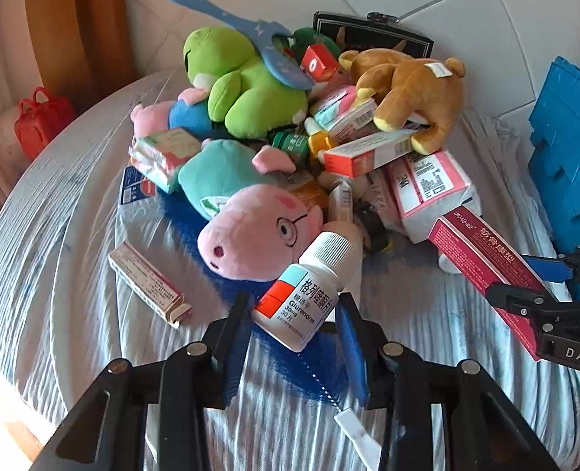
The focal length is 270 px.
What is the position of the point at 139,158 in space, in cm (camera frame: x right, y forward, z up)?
(-15.6, 23.8, 7.9)

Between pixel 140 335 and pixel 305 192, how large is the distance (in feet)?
0.64

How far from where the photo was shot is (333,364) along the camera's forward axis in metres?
0.20

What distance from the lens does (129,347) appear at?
188mm

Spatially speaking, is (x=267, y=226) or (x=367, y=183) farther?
(x=367, y=183)

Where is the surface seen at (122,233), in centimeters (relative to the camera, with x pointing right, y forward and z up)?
(-18.4, 25.2, 0.1)

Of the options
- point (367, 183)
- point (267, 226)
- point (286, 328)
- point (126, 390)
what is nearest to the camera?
point (126, 390)

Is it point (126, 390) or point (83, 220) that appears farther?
point (83, 220)

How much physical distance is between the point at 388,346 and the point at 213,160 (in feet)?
0.66

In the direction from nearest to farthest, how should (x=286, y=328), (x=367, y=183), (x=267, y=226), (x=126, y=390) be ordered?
(x=126, y=390) < (x=286, y=328) < (x=267, y=226) < (x=367, y=183)

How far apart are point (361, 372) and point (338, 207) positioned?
0.555 ft

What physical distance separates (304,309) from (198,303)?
147mm

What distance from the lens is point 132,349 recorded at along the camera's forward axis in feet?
0.61

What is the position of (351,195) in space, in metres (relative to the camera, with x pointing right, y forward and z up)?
(0.056, 0.235, 0.035)

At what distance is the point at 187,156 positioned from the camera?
0.24 m

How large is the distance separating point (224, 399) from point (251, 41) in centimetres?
31.0

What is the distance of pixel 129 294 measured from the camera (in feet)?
0.71

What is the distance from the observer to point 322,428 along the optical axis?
0.17 metres

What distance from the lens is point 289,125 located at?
0.842ft

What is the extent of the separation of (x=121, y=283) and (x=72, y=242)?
0.10 metres

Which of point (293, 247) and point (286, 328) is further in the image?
point (293, 247)

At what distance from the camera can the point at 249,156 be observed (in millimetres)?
228

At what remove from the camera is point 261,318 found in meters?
0.10
